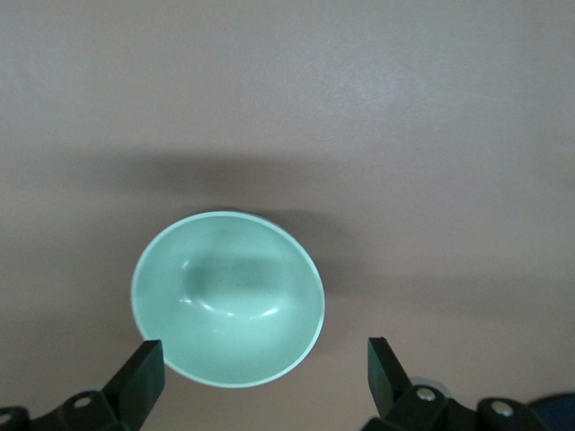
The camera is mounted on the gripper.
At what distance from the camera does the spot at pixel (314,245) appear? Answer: 28.1 cm
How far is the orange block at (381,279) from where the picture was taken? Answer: This photo doesn't show any orange block.
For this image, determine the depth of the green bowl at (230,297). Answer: 29.0 cm
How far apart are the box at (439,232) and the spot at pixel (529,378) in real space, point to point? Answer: I don't see any box in this image.
